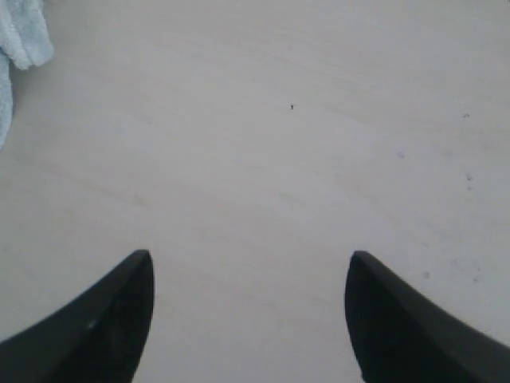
Q: Is the towel at <21, 36> positioned to the left or right of the gripper in this frame?
A: left
Q: how far forward must the claw go to be level with the towel at <21, 36>
Measure in cm. Just the number.
A: 19.3
Q: How much up-down offset separates the towel at <21, 36> from the TCP's approach line in the tool frame (cm)?
A: 6.6 up
